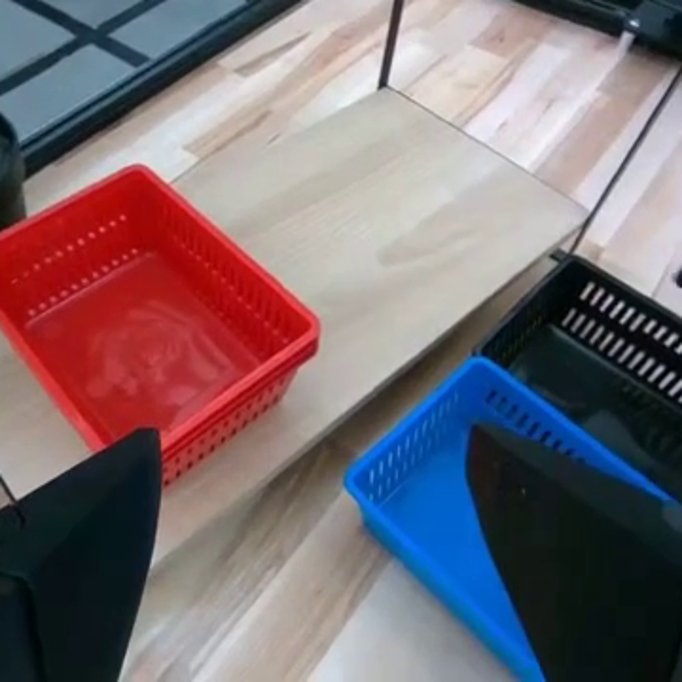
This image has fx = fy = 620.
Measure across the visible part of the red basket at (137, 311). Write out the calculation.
Real span: about 11.9 cm
Opposite edges: (42, 388), (233, 241)
Span in pixels = sqrt((233 - 42)^2 + (388 - 241)^2) = 241 px
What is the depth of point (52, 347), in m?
0.34
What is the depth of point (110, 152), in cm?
53.0
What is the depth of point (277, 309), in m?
0.30
